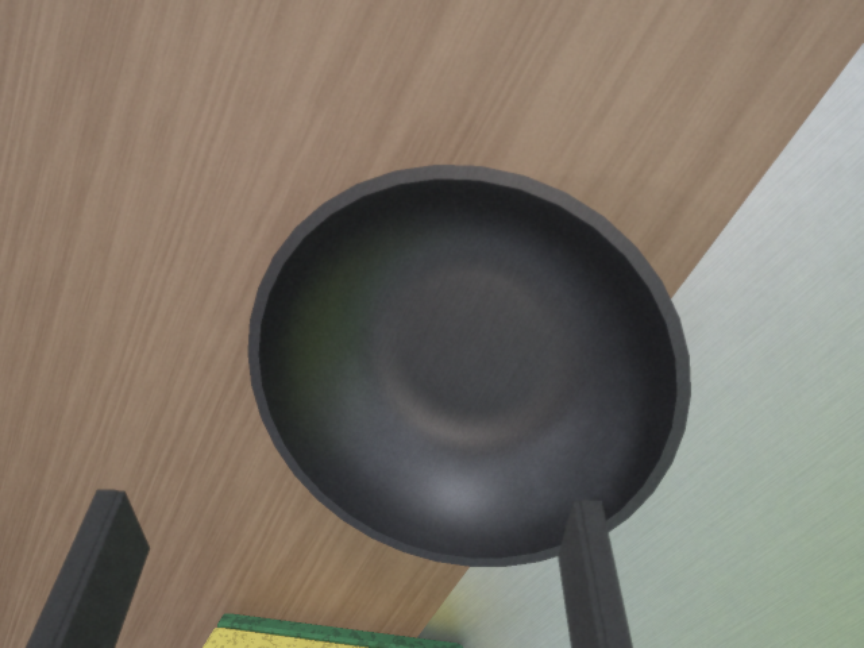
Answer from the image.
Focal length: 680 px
Only counting the approach direction, the bowl located at (467, 363) is forward of the fingertip plane by 7.8 cm.
Only counting the approach direction, the surface at (694, 115) is forward of the fingertip plane by 9.3 cm.
Only counting the approach direction, the surface at (226, 104) is forward of the fingertip plane by 11.6 cm.
Only counting the approach direction, the surface at (61, 0) is forward of the fingertip plane by 13.2 cm.
The lateral offset of the bowl located at (467, 363) from the gripper fingertips is 2.2 cm to the right.
With respect to the fingers, the surface at (226, 104) is located on the left.
